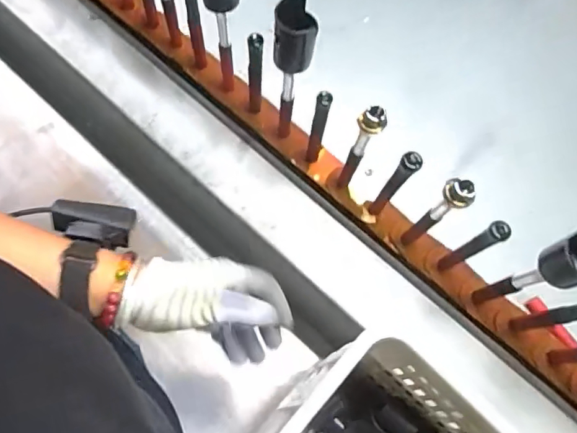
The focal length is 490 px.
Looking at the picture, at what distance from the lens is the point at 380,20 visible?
0.781 metres

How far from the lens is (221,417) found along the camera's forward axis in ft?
2.480

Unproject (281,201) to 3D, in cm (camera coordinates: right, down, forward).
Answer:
(-1.1, -2.1, 66.4)

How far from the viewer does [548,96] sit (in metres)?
0.738

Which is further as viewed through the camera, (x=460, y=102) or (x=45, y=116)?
(x=45, y=116)

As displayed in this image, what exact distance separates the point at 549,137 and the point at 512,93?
0.268ft

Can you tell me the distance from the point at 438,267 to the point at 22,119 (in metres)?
0.773

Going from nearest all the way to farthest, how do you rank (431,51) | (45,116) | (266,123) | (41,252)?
(41,252), (266,123), (431,51), (45,116)

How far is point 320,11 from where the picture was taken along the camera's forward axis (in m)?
0.799

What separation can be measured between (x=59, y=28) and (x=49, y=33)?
1.7 centimetres

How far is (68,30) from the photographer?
28.93 inches

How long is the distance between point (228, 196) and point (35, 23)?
42.9 centimetres

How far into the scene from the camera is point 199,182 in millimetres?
664

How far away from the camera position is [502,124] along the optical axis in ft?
2.373

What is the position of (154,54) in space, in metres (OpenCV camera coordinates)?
(-0.202, -0.242, 0.716)

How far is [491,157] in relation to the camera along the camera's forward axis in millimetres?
715

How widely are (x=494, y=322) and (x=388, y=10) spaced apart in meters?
0.497

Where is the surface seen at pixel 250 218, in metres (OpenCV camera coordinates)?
(-0.051, 0.003, 0.641)

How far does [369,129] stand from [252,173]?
8.71 inches

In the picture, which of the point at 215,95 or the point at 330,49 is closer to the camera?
the point at 215,95

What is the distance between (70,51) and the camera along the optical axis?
0.715m

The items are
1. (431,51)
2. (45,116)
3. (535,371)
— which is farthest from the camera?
(45,116)
